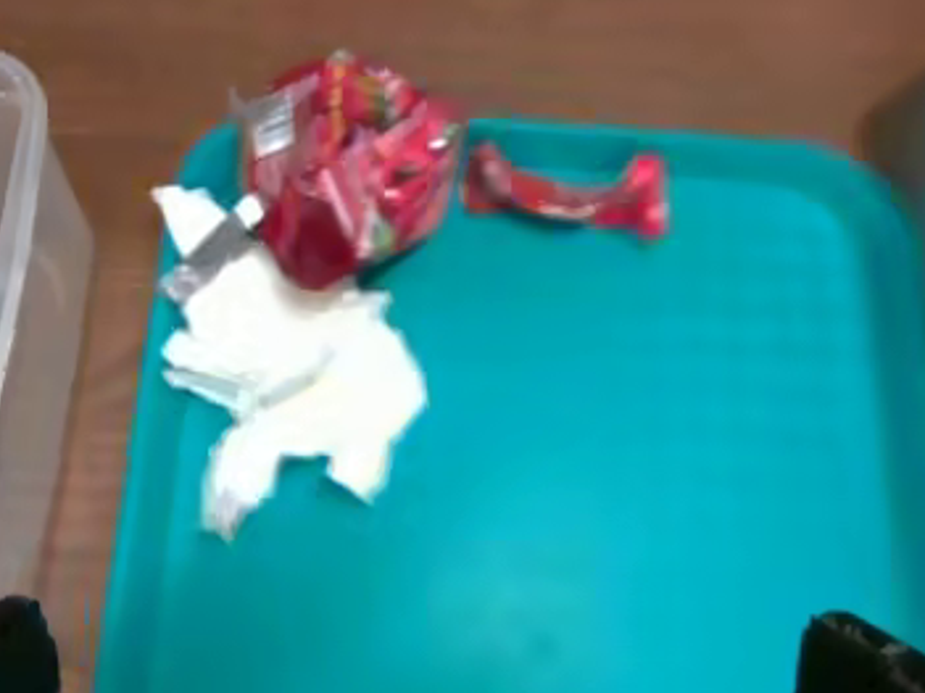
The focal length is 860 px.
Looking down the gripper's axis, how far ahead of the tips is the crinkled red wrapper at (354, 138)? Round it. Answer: roughly 24 cm
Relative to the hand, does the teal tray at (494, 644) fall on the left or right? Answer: right
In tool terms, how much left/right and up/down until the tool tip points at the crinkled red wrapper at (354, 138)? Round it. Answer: left 3 cm, up 0 cm
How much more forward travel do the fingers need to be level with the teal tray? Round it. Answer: roughly 16 cm
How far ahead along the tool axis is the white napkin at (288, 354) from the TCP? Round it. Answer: roughly 20 cm
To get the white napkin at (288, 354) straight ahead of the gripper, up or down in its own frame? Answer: down
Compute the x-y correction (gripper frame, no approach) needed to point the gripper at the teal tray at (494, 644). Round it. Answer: right 2 cm, down 16 cm
